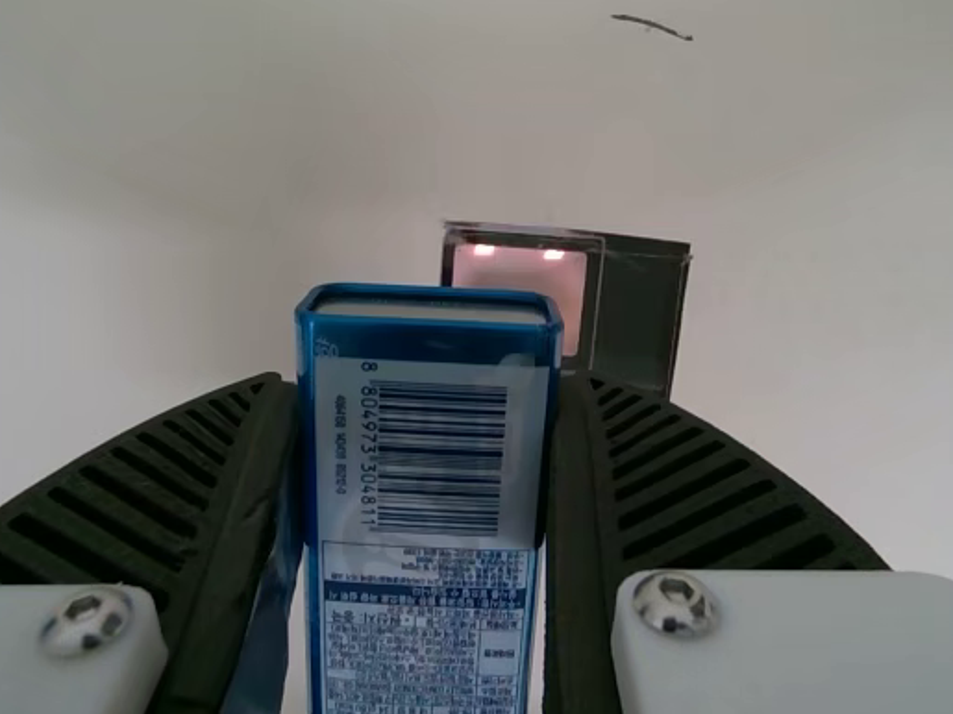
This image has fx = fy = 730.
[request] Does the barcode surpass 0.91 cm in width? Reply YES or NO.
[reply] YES
